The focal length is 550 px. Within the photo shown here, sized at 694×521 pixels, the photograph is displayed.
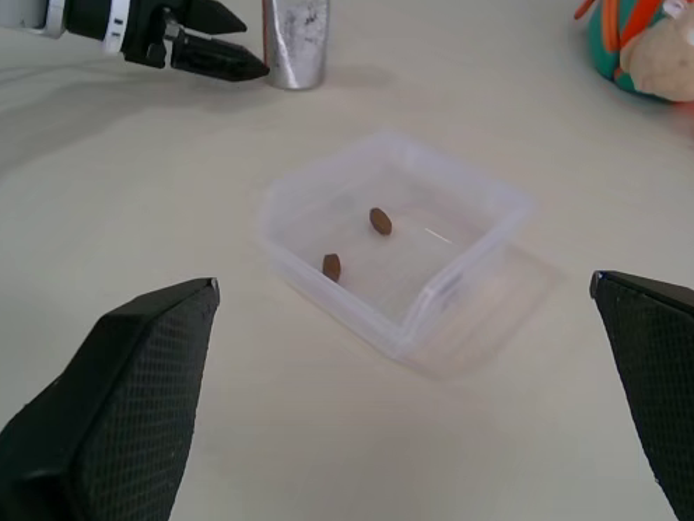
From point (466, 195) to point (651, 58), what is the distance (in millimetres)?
231

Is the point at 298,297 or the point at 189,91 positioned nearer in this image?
the point at 298,297

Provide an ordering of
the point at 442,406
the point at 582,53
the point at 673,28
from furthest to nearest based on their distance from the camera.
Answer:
the point at 582,53, the point at 673,28, the point at 442,406

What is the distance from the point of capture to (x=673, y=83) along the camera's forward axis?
428 mm

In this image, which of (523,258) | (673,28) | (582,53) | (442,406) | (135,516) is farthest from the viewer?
(582,53)

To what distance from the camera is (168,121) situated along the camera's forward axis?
0.40 meters

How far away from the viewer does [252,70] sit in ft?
1.41

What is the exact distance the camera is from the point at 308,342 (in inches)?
10.46

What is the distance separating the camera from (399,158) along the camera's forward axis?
360 millimetres

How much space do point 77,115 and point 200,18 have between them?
0.391 ft

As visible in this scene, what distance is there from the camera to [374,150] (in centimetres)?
35.6

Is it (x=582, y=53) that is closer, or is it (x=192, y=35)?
(x=192, y=35)

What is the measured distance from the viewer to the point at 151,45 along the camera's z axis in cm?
39.2

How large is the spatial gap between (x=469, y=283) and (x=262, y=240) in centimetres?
11.6

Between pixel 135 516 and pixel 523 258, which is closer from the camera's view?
pixel 135 516

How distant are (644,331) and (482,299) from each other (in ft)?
0.70

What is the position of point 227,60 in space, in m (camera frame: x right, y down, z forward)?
(-0.089, -0.149, 0.413)

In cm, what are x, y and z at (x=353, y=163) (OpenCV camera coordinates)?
(0.4, -6.3, 35.7)

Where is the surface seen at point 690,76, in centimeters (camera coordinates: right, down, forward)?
(26.9, -14.4, 41.9)

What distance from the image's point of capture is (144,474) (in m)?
0.07

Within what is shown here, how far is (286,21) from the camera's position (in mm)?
423

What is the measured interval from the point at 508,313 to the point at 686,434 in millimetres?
220

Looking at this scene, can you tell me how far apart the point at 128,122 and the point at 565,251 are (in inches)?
12.19
